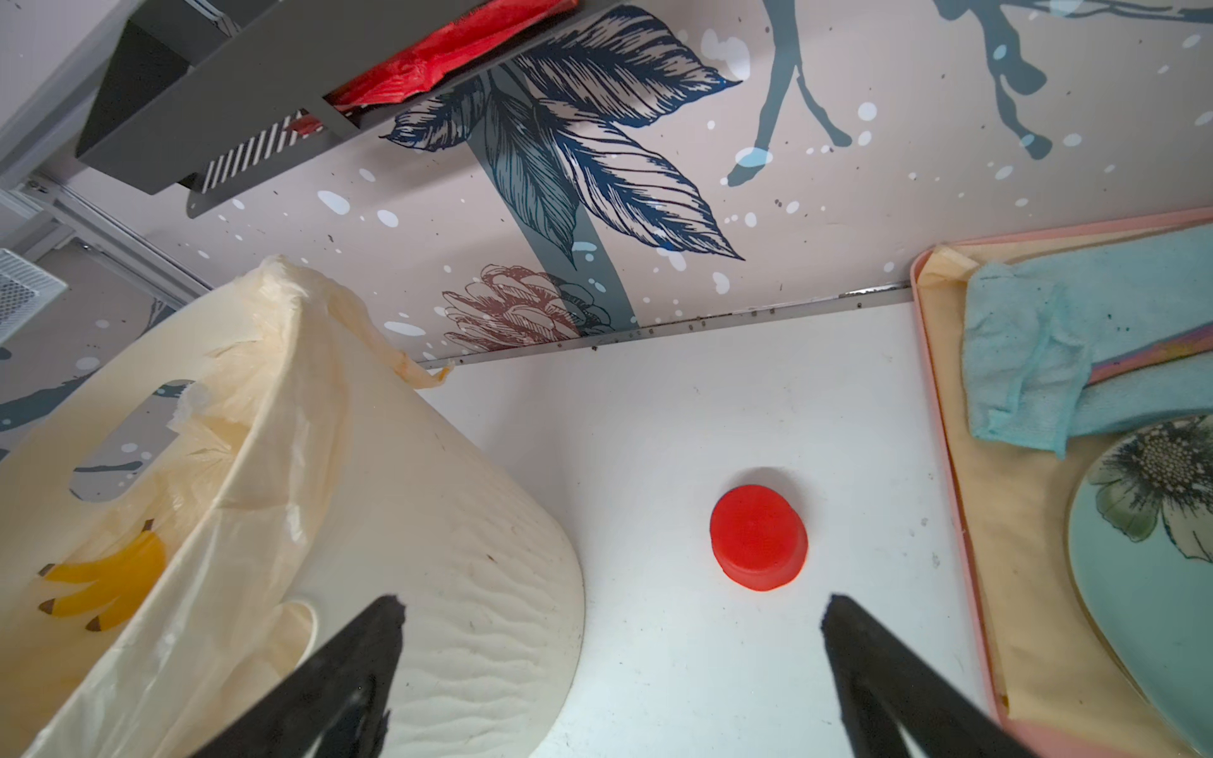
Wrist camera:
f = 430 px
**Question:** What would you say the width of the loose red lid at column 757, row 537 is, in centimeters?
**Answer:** 6.9cm.

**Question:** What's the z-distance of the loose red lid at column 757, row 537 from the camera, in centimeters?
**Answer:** 31.9cm.

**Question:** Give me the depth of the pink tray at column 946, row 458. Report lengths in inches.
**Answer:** 12.3in.

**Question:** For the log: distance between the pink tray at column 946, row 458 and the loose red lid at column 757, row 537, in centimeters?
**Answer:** 14.7cm.

